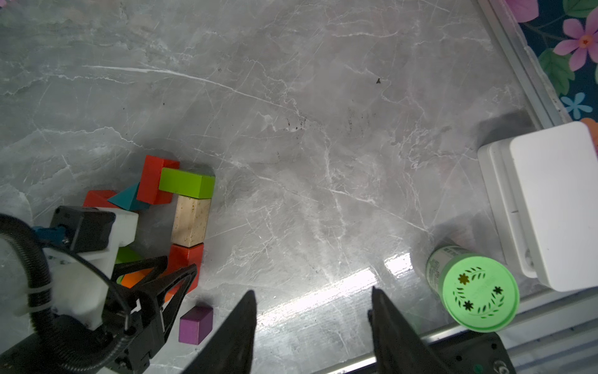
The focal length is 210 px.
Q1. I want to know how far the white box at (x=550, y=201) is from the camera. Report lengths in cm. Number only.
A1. 20.1

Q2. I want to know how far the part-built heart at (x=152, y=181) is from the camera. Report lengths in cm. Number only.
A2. 28.7

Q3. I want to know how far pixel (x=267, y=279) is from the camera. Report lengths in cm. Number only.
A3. 29.0

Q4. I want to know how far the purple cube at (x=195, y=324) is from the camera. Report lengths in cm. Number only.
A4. 27.3

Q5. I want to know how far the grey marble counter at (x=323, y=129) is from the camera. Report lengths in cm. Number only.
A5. 28.2

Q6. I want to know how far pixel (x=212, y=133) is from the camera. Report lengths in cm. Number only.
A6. 30.8

